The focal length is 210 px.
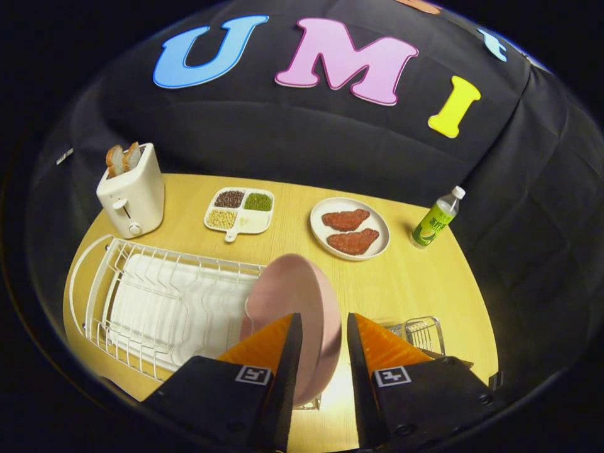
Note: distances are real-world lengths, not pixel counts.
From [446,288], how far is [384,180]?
0.47 metres

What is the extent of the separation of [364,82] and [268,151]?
0.36 meters

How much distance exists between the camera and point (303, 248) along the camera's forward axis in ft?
1.41

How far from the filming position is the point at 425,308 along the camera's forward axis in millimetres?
352

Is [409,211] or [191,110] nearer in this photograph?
[191,110]

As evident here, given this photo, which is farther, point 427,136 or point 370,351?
point 427,136

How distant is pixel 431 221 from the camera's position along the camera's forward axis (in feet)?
1.39

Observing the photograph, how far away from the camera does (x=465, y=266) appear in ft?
1.51

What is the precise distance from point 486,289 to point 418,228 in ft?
2.25

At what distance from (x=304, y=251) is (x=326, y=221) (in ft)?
0.34

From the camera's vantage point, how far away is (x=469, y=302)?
367mm

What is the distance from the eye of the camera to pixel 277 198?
53.1 cm

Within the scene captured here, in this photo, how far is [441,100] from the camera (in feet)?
1.37

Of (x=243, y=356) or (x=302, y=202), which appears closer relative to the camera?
(x=243, y=356)

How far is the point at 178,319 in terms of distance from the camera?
26.3 centimetres

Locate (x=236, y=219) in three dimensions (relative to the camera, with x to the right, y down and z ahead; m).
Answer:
(-0.145, -0.019, 0.437)

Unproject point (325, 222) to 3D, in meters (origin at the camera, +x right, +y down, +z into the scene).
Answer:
(0.055, -0.011, 0.479)

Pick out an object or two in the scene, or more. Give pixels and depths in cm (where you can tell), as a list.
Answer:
- wooden tabletop (414,289): 38.7 cm
- bottle (438,219): 40.6 cm
- white dish rack (131,302)
- pink plate (285,285)
- toaster (131,192)
- divided tray (239,210): 45.6 cm
